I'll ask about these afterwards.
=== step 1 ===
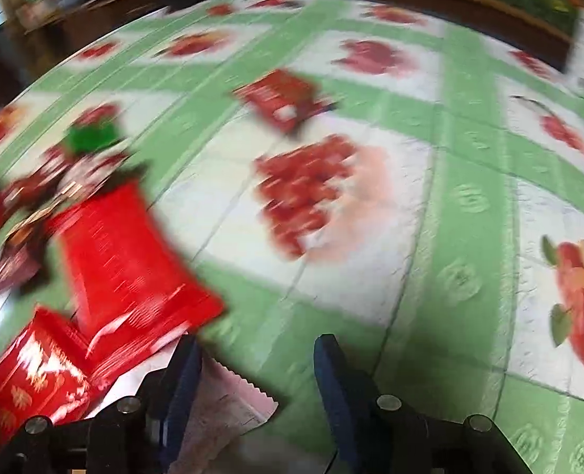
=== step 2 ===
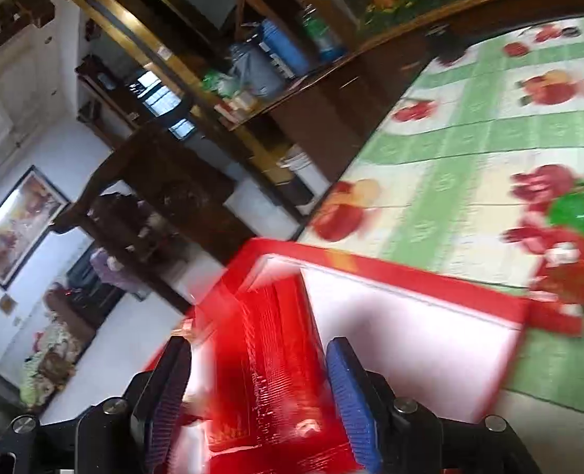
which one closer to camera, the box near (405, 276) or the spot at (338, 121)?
box near (405, 276)
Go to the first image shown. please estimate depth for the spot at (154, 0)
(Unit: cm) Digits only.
104.7
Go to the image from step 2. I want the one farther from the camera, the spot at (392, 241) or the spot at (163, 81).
spot at (163, 81)
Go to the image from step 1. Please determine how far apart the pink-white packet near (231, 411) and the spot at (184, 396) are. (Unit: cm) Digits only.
3.2
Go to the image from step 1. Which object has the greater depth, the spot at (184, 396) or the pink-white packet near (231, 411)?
pink-white packet near (231, 411)
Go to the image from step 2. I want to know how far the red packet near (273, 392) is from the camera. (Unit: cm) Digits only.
11.3
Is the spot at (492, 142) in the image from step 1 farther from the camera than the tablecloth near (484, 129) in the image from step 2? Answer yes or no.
No.
